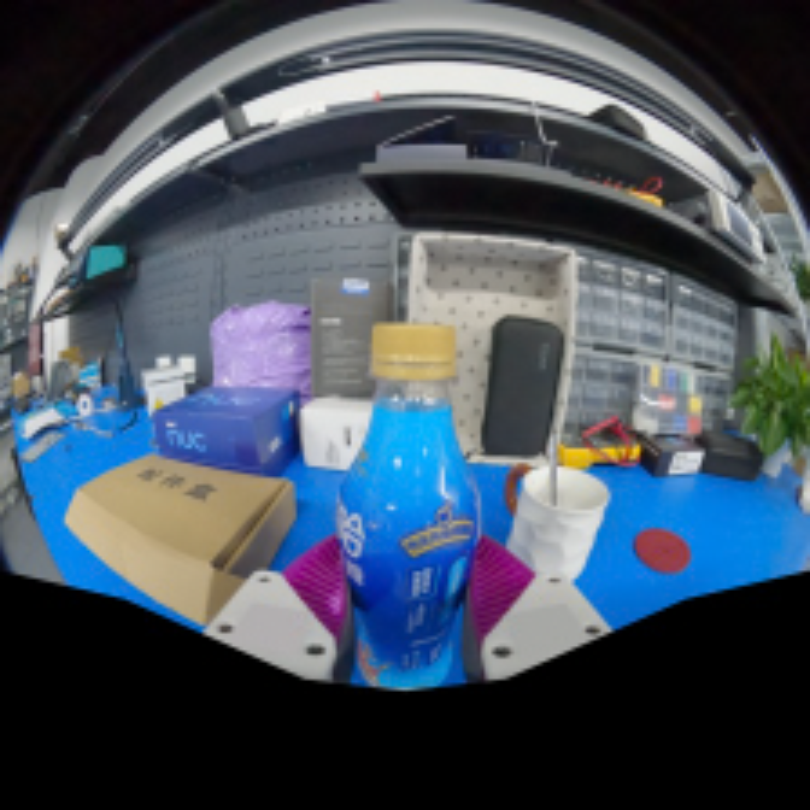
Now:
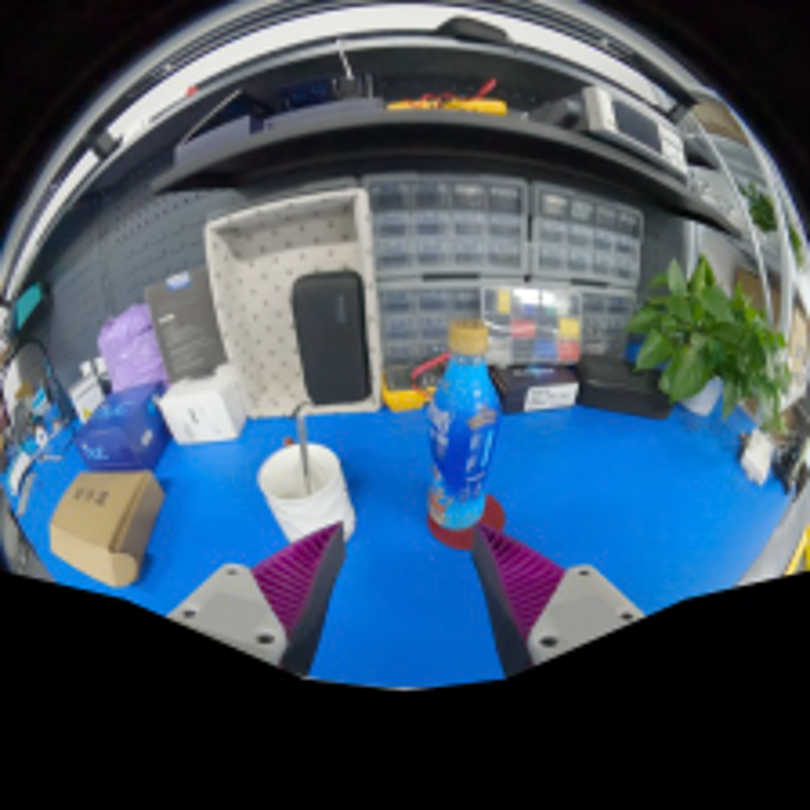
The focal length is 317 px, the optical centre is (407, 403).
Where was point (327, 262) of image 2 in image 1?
[520, 312]
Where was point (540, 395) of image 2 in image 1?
[680, 461]
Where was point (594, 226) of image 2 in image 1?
[708, 315]
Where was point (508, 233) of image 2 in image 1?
[656, 316]
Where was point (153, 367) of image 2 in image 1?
[291, 372]
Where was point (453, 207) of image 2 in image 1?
[618, 286]
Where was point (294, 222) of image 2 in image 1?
[493, 265]
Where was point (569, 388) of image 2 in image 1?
[698, 455]
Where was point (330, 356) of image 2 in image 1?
[521, 402]
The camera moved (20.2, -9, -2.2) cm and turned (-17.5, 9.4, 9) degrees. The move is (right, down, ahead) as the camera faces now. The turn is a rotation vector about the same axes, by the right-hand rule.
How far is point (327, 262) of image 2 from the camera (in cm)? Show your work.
Same point in image 1: (520, 312)
Lens distortion: too large to triangulate
Estimated depth ≈ 46.5 cm
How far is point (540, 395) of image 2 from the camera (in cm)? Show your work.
Same point in image 1: (680, 461)
Lens distortion: too large to triangulate
Estimated depth ≈ 49.5 cm
